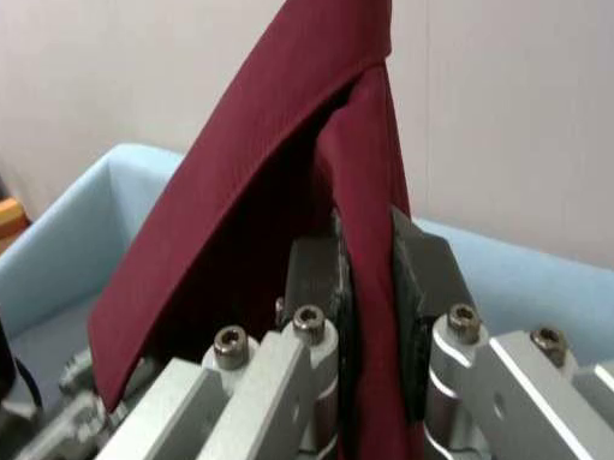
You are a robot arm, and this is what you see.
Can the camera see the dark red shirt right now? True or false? true
